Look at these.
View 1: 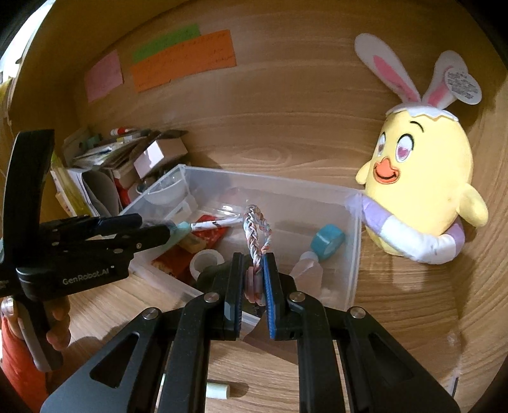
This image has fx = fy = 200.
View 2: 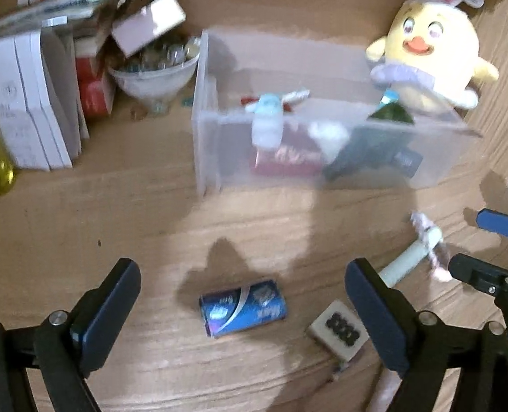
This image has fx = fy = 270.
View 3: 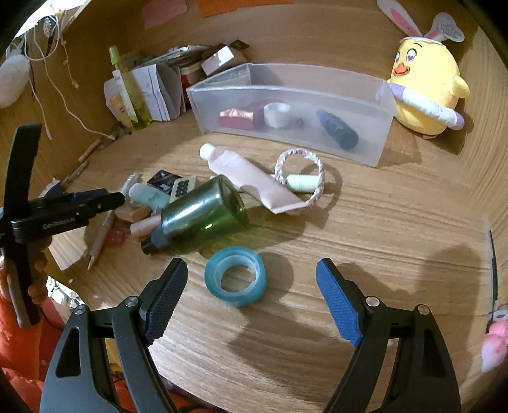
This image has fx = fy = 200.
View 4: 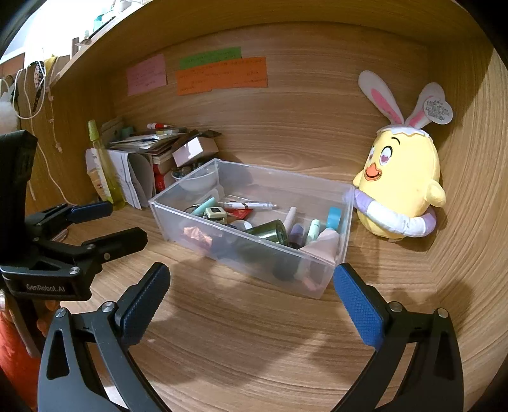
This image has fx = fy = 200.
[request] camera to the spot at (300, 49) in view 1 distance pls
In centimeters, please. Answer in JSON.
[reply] {"answer_cm": 19.0}
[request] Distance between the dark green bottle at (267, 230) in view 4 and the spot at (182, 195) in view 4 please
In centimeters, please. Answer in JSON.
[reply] {"answer_cm": 16.5}
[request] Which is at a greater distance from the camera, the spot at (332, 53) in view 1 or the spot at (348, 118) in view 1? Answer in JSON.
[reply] {"answer": "spot at (348, 118) in view 1"}
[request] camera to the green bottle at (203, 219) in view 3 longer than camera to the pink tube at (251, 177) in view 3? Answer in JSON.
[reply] {"answer": false}
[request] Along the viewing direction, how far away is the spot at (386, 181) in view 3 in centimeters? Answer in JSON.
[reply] {"answer_cm": 17.0}
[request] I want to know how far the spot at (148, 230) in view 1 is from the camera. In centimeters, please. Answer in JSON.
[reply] {"answer_cm": 14.9}
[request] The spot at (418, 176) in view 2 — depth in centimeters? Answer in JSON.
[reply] {"answer_cm": 23.4}
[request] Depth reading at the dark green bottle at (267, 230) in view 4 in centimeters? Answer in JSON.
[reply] {"answer_cm": 22.0}
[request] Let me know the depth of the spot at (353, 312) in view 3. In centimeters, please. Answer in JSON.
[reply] {"answer_cm": 6.3}
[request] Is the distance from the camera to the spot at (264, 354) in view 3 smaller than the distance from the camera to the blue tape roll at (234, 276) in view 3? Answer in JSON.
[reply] {"answer": true}
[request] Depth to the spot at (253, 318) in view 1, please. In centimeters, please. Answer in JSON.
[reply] {"answer_cm": 10.6}
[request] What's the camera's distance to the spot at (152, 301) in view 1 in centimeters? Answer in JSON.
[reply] {"answer_cm": 19.7}
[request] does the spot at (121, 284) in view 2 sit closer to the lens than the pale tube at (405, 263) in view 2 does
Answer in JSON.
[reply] {"answer": true}
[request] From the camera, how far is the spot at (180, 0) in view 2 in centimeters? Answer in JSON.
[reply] {"answer_cm": 25.3}
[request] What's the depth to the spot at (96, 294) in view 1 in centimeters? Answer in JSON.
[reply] {"answer_cm": 20.2}
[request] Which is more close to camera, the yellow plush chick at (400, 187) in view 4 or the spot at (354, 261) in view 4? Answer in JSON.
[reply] {"answer": "yellow plush chick at (400, 187) in view 4"}
